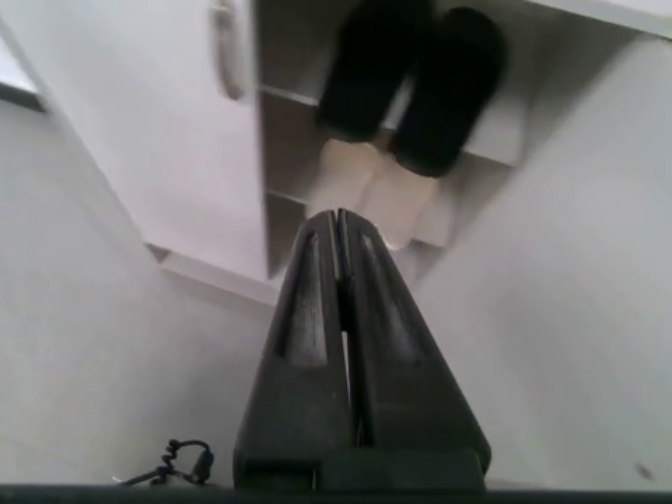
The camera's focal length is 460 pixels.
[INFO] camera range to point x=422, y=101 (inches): 19.5
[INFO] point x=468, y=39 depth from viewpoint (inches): 19.4
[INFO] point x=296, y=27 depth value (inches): 21.1
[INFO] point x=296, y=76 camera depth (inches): 20.3
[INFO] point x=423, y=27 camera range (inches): 20.0
